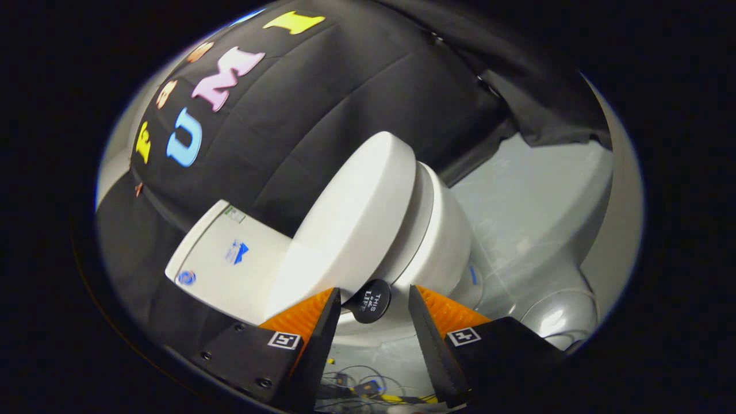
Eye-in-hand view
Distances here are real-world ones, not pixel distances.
A straight line from pixel <259, 198> to pixel <484, 157> would be 1.112 metres long.
A straight line from pixel <365, 214> to pixel <466, 135> would be 0.831 metres long.
A straight line from pixel <437, 156> to pixel <287, 87> would be 0.729 metres long.
Pixel <484, 157> sits 0.765 metres from the camera.
Comparing pixel <326, 112> with pixel <466, 135>, the object at greater depth is pixel <466, 135>.
The range from the camera to pixel <365, 214> is 0.151 metres.
Comparing how far pixel <259, 198> and pixel <287, 87> are from the camera, the nearer is pixel <287, 87>.
